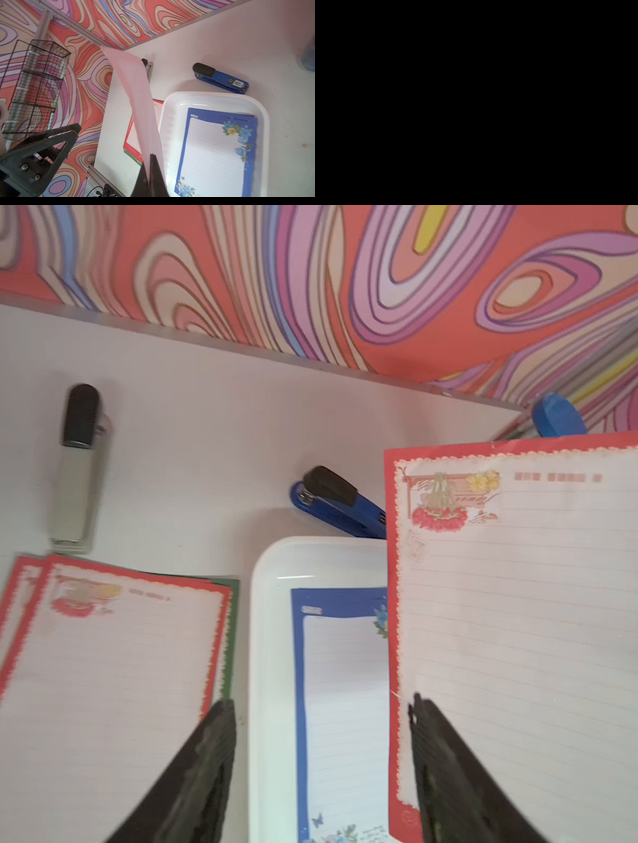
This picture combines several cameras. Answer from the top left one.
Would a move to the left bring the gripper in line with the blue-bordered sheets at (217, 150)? no
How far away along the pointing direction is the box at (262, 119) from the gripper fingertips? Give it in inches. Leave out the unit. 5.1
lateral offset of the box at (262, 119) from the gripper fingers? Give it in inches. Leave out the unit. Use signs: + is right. 9.2
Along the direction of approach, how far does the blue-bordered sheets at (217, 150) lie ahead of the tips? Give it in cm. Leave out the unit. 15.9
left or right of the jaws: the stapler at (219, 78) right
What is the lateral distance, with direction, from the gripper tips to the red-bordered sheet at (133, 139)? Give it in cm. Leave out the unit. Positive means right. -8.8
